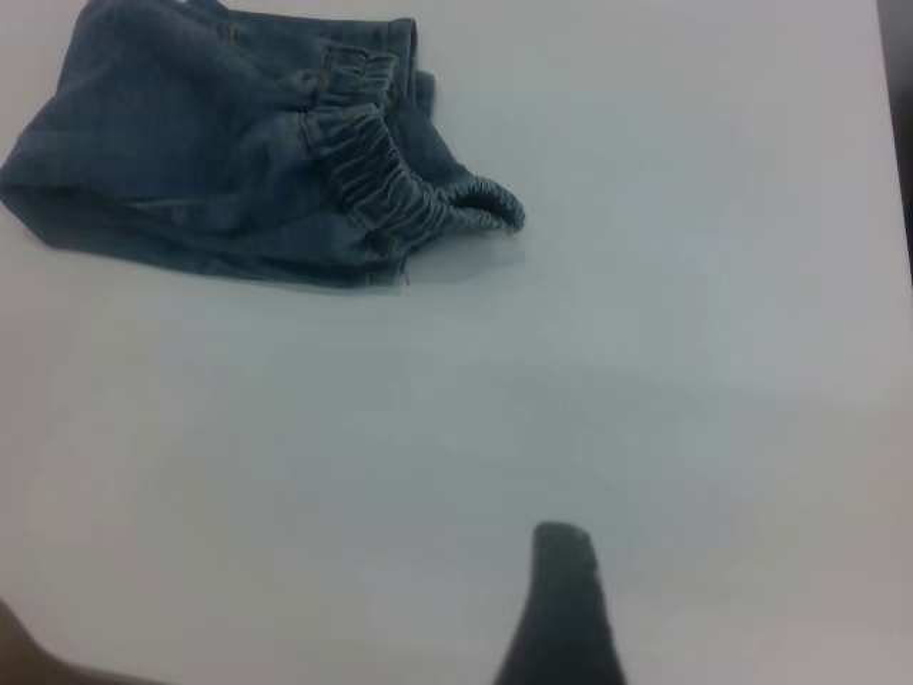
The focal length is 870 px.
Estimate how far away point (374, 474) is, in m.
0.45
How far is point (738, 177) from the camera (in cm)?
57.0
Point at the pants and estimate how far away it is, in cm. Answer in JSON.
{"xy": [187, 157], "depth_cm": 51.2}
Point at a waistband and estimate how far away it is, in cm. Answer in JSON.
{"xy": [394, 193], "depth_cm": 46.5}
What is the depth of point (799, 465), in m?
0.46
